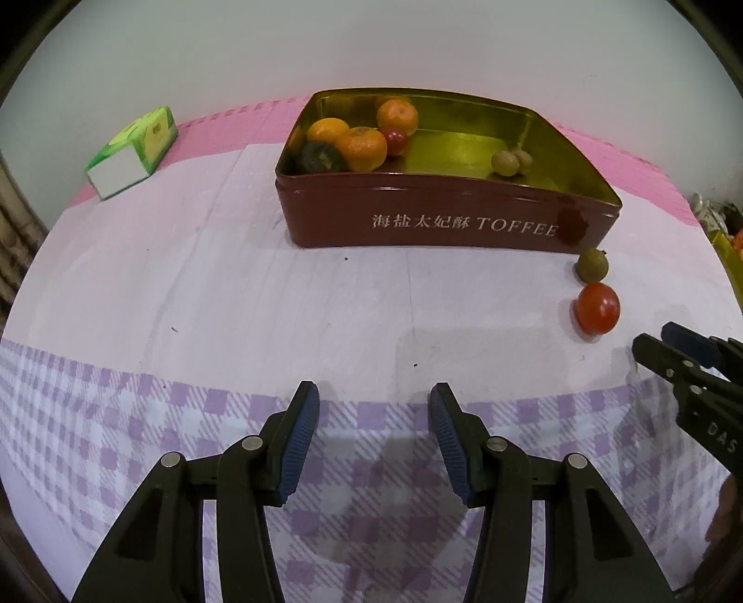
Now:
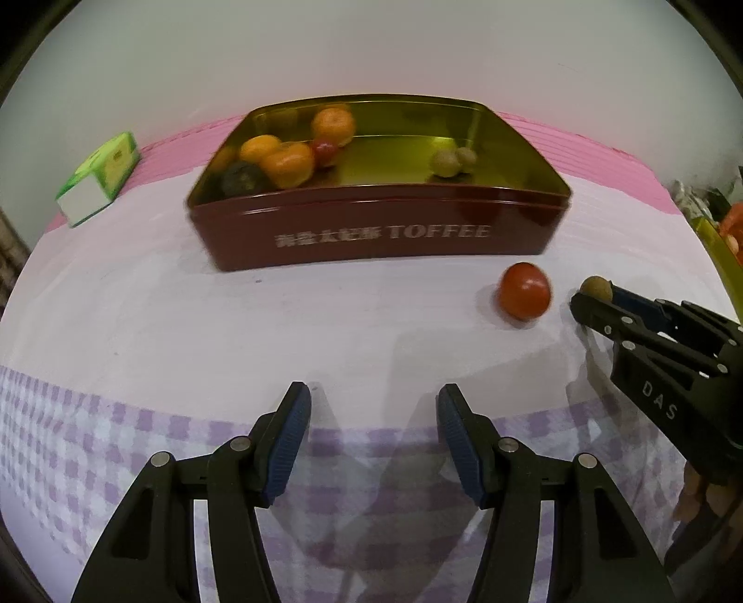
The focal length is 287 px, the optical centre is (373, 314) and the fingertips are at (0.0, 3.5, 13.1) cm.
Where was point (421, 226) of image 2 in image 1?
[504, 220]
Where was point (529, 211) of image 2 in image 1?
[588, 217]
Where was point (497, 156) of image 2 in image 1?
[544, 160]
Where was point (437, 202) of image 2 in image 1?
[514, 200]
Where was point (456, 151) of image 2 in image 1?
[514, 153]
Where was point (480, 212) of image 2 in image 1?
[552, 213]
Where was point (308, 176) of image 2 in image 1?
[382, 163]
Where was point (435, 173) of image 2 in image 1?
[495, 172]
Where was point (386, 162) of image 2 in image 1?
[448, 156]
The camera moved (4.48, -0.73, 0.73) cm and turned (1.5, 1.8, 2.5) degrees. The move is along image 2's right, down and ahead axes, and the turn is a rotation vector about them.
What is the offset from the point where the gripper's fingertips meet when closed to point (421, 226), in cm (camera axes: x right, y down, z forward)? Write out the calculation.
Match in image 1: (504, 220)
Lens distortion: too large to triangulate
Depth: about 14.8 cm
Right of the camera: about 2.6 cm
Down from the camera: about -4.7 cm
From the fingertips = (right, down, depth) - fingertips = (2.6, -4.7, 14.8) - (0.0, 3.5, 13.1) = (2.6, -8.2, 1.7) cm
Between the fingers? no
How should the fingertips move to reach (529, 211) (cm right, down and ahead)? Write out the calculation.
Match in image 1: (588, 217)
Lens distortion: too large to triangulate
Depth: about 14.1 cm
Right of the camera: about 9.0 cm
Down from the camera: about -6.0 cm
From the fingertips = (right, down, depth) - fingertips = (9.0, -6.0, 14.1) - (0.0, 3.5, 13.1) = (9.0, -9.5, 1.0) cm
Between the fingers? no
